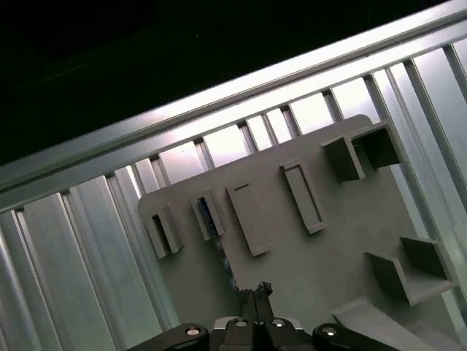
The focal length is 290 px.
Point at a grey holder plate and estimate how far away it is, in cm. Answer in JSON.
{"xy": [299, 228], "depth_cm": 23.5}
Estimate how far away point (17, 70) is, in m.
0.89
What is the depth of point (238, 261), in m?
0.23
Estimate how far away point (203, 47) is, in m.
0.94
